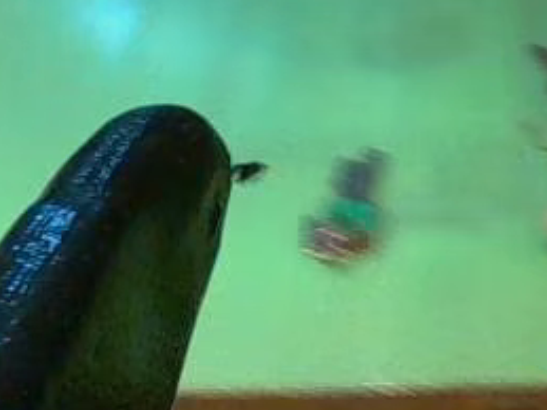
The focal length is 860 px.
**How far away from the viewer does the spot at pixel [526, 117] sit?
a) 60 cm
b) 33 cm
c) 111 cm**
b)

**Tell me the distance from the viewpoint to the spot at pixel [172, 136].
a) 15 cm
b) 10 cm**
b)

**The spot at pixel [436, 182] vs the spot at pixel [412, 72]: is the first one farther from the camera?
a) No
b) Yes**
a)

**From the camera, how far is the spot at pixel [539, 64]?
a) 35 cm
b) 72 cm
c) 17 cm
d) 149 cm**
a)

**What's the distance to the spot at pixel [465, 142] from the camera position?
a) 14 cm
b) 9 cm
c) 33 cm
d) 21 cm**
c)

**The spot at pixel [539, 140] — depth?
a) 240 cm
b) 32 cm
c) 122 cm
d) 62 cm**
b)

